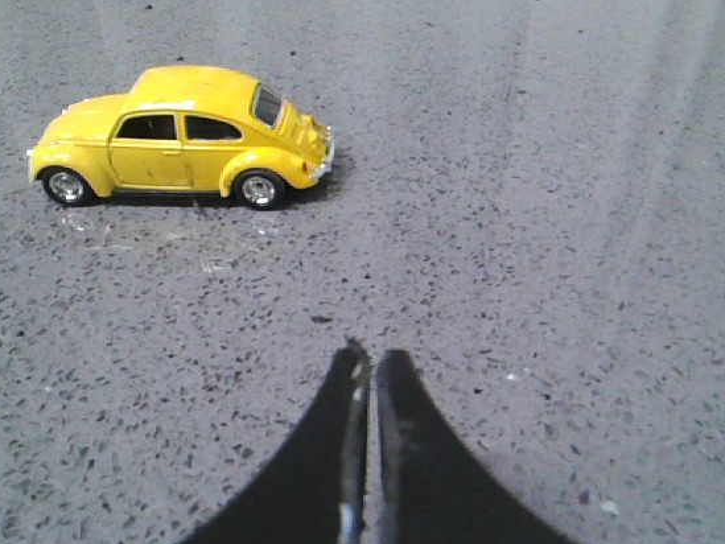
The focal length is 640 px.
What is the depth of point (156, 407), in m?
0.167
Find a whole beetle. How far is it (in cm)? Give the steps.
Position in the image: (182, 152)
Opposite edges: (43, 133), (333, 139)
Size in pixels = √((333 - 43)² + (139 - 133)²) = 290 px
Real size ≈ 10.7 cm
Distance = focal length × real size / size in pixels = 640 × 10.7 / 290 = 23.6 cm
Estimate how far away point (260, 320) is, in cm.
19.2
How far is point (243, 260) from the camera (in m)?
0.215
